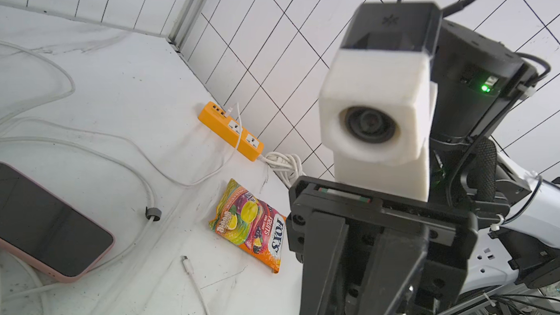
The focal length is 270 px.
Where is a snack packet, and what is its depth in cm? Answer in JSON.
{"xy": [248, 221], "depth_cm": 49.5}
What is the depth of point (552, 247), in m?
0.349
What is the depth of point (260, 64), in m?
0.695
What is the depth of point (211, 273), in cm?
41.9
